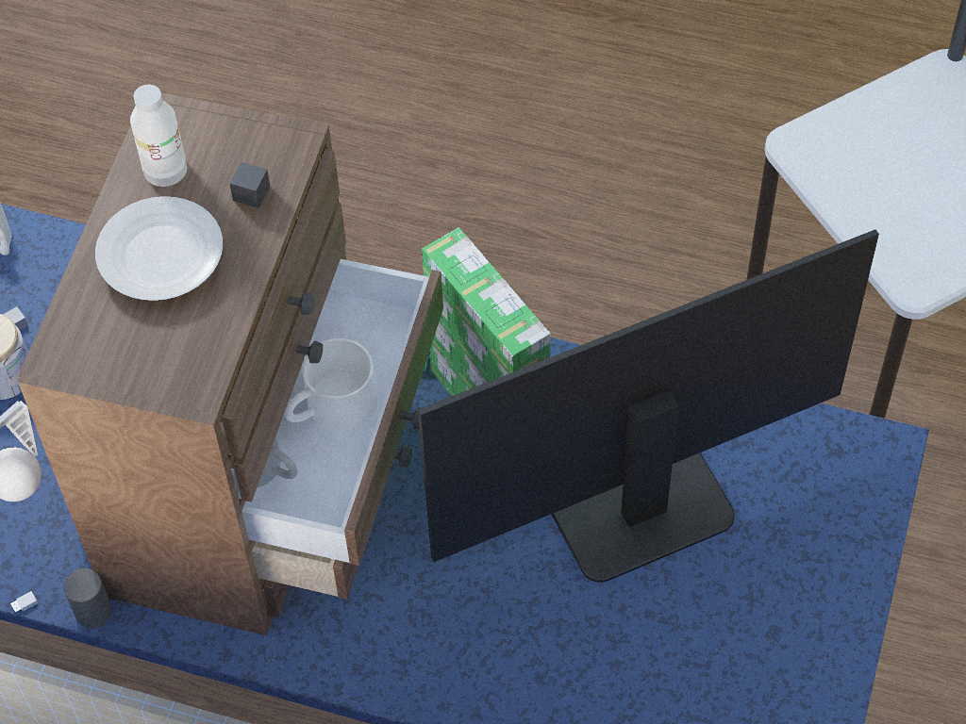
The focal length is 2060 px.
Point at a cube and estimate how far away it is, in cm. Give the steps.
Pixel: (249, 185)
Edges: (231, 179), (268, 190)
Apparent span = √((268 − 231)² + (190 − 179)²) = 39 px
Real span ≈ 4.3 cm
Depth = focal length × real span / apparent span = 2060 × 4.3 / 39 = 227.1 cm
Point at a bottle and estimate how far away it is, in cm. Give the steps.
Pixel: (158, 138)
Edges: (135, 140), (179, 129)
Apparent span = √((179 − 135)² + (140 − 129)²) = 45 px
Real span ≈ 5.0 cm
Depth = focal length × real span / apparent span = 2060 × 5.0 / 45 = 228.9 cm
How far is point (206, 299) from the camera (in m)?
2.29
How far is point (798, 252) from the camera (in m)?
3.97
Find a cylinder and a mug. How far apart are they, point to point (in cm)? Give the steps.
Cylinder: pixel (88, 598), depth ≈ 259.0 cm
Mug: pixel (338, 386), depth ≈ 257.8 cm
Gap across the image ≈ 41.2 cm
Depth gap = 259.0 − 257.8 = 1.2 cm
Straight-line distance = √(gap across the image² + depth gap²) = √(41.2² + 1.2²) = 41.2 cm
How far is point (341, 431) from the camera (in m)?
2.55
